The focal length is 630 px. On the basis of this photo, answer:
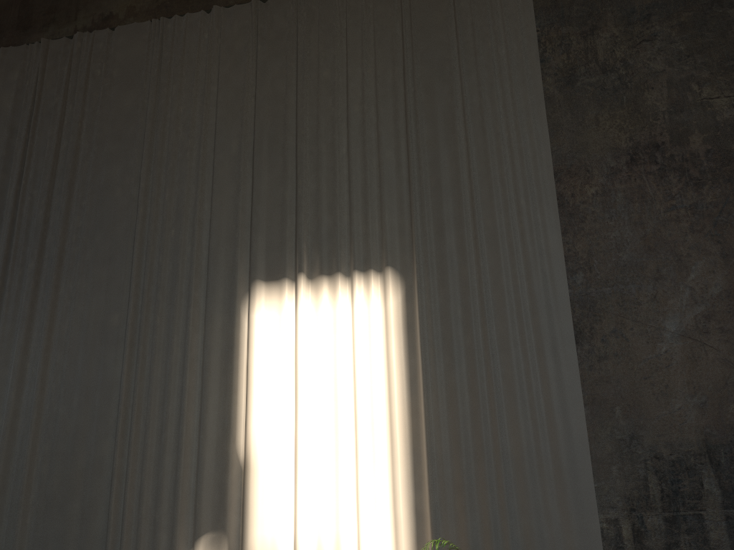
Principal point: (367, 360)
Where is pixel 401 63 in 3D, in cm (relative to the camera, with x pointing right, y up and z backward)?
(44, 376, -797)

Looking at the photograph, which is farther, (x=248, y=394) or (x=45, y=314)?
(x=45, y=314)

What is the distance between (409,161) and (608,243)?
97.1 inches

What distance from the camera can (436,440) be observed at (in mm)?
6548

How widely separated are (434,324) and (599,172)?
8.60ft

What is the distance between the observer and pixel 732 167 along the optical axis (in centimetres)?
691

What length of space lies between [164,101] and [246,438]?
4.84m

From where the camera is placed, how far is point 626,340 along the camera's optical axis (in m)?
6.61

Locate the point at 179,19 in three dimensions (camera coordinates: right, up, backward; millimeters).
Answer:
(-2645, 4807, -8888)

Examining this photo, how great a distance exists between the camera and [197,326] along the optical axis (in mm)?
7493

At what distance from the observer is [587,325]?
6.73 meters

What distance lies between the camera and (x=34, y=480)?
288 inches

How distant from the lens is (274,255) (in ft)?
24.7

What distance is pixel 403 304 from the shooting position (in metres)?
7.06

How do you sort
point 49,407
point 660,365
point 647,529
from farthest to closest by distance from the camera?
point 49,407, point 660,365, point 647,529

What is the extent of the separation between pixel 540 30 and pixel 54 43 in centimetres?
690

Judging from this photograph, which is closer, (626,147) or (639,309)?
(639,309)

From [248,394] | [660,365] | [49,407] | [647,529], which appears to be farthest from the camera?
[49,407]

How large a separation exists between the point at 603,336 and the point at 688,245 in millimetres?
1366

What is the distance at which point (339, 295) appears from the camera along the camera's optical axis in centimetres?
719

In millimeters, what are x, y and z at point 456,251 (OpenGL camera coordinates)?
(1007, 1232, -7109)

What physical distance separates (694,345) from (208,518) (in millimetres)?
5397

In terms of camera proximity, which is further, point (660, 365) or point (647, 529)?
point (660, 365)
